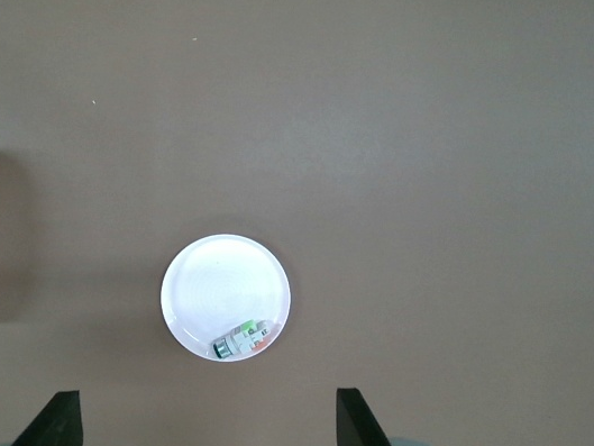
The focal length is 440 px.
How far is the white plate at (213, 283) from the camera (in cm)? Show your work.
True size ≈ 18.5 cm
Opposite edges: (161, 298), (290, 298)
Apparent size = 290 − 161 = 129 px
Distance from the camera = focal length × true size / apparent size = 440 × 18.5 / 129 = 63.1 cm
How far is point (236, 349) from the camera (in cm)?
61.2
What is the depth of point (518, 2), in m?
0.590
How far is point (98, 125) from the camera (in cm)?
61.5
